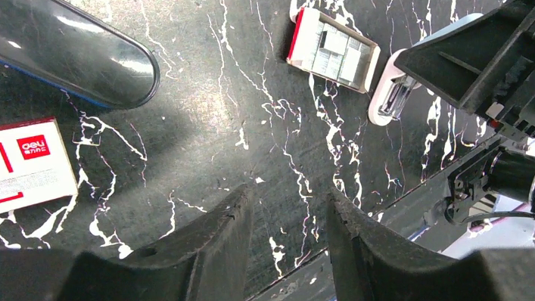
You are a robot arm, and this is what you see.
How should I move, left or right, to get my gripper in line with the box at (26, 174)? From what I can see, left.
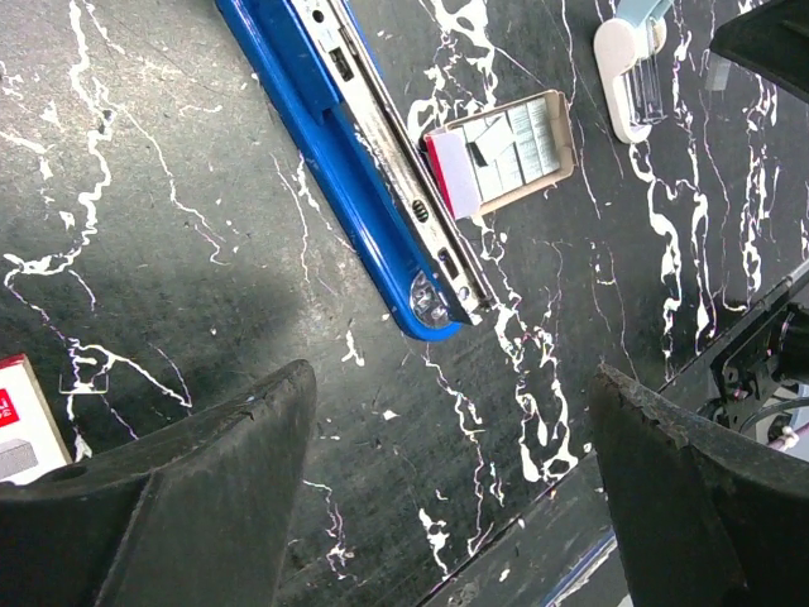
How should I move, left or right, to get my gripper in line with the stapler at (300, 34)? From what I can see, left.
